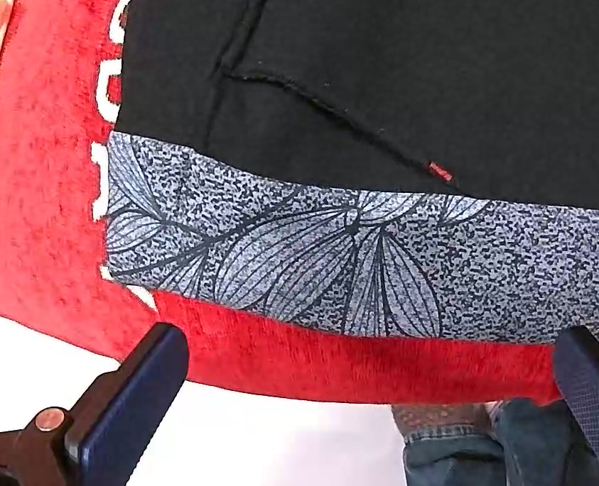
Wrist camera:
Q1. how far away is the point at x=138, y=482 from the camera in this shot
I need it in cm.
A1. approx. 80.3 cm

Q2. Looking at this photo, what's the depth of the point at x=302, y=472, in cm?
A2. approx. 68.4 cm

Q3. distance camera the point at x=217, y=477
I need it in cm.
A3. approx. 73.8 cm

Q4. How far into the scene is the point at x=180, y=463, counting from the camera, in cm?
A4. approx. 76.2 cm

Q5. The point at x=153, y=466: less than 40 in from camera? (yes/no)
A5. yes

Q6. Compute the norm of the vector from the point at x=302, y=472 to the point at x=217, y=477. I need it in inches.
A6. approx. 6.9 in

